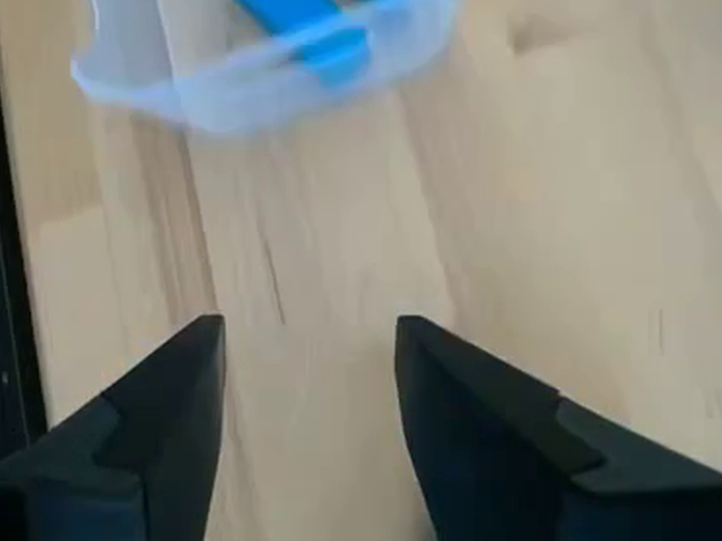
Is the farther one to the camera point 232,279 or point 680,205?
point 232,279

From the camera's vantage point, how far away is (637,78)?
0.824 ft

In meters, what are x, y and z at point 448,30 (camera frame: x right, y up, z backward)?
(0.035, 0.098, -0.262)

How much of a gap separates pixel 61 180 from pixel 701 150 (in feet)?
0.874

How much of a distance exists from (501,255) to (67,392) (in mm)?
199

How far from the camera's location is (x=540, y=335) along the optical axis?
0.824ft

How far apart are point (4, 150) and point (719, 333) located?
313 mm

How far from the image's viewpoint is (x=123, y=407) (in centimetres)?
6.8

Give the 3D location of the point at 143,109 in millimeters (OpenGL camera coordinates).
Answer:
(-101, 75, -282)

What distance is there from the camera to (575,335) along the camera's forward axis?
0.249 meters

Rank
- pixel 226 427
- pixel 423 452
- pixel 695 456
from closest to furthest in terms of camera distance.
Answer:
pixel 423 452
pixel 695 456
pixel 226 427

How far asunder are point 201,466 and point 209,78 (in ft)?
0.780

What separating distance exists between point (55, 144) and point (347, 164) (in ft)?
0.474

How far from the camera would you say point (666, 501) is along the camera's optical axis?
0.052 meters

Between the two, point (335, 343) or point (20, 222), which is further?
point (20, 222)

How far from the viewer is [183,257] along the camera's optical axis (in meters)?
0.275

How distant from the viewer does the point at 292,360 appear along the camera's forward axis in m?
0.264

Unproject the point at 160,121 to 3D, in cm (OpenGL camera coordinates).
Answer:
(-9.2, 6.8, -28.0)

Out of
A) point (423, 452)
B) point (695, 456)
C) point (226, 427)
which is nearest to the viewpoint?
point (423, 452)

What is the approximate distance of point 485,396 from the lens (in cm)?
7.8

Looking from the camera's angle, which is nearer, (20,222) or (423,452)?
(423,452)

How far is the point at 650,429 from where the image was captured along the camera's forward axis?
0.800 ft

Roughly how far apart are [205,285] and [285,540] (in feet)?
0.359
